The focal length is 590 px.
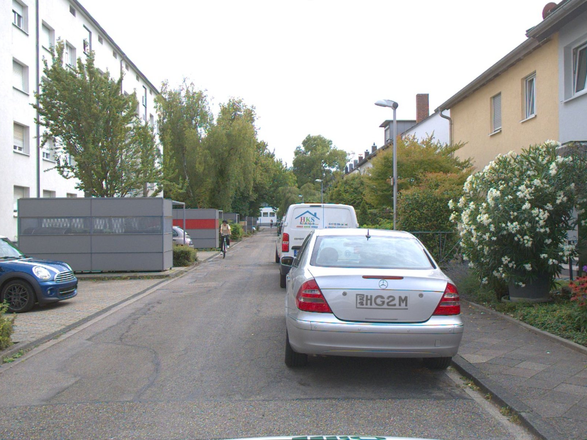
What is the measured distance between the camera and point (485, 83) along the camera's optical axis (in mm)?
19953

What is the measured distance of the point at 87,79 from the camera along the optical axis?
22.9 meters

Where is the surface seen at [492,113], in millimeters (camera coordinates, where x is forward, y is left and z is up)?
(19799, -6728, 3416)

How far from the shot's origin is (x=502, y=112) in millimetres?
18716

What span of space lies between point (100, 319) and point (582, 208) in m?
8.33

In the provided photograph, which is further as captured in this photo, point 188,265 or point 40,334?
point 188,265

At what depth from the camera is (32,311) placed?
1140cm

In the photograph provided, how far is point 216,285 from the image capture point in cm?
1490

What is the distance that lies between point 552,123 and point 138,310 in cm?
1130

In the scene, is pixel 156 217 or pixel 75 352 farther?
pixel 156 217

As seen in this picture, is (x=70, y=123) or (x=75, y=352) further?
(x=70, y=123)

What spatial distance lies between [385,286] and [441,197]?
10.1 metres

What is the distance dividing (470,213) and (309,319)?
5.09 meters

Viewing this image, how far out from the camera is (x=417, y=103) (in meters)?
39.0

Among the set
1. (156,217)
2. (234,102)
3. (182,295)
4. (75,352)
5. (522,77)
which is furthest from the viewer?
(234,102)

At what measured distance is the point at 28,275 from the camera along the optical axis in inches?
444

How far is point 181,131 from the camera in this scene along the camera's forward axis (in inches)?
1959

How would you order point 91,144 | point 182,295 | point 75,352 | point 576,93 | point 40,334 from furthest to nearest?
point 91,144 > point 576,93 > point 182,295 > point 40,334 > point 75,352

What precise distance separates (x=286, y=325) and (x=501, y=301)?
3.50 m

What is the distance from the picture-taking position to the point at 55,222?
61.8 ft

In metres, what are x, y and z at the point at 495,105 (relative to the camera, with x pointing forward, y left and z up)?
(19.71, -6.79, 3.68)

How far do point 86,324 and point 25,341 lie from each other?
192 cm

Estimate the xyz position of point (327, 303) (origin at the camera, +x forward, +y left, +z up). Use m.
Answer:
(5.51, -0.32, -0.74)
